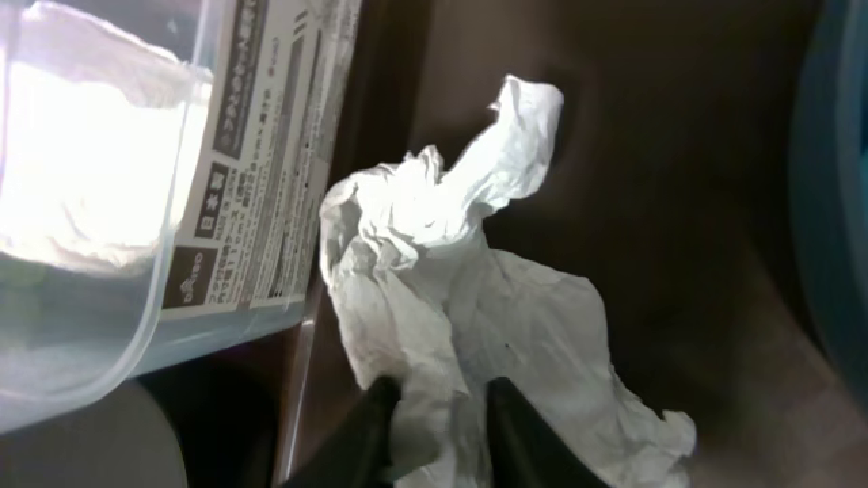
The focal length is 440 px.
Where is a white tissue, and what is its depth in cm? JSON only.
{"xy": [463, 316], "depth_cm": 10.2}
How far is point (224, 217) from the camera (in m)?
0.07
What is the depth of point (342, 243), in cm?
10.5
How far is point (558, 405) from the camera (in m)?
0.10
